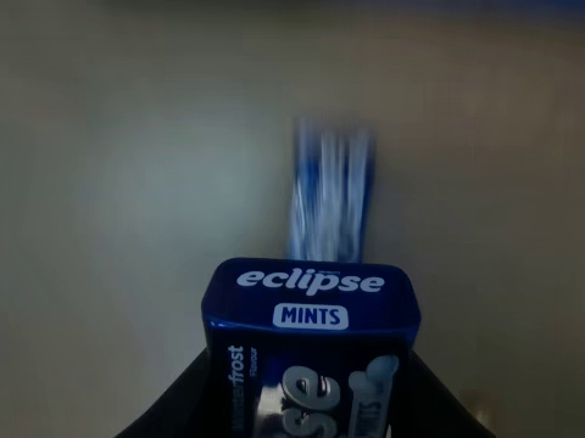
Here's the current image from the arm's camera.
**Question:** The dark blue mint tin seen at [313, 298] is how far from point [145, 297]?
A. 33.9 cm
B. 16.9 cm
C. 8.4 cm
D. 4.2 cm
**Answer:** B

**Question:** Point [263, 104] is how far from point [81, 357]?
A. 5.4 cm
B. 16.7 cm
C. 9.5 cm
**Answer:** B

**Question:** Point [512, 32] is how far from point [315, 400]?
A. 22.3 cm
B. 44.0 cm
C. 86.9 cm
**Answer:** A

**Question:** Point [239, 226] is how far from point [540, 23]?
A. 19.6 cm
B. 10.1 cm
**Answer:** A

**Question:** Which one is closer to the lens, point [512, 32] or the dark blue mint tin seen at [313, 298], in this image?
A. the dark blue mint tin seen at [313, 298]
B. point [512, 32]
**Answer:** A

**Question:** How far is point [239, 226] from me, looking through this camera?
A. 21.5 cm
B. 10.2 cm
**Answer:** A

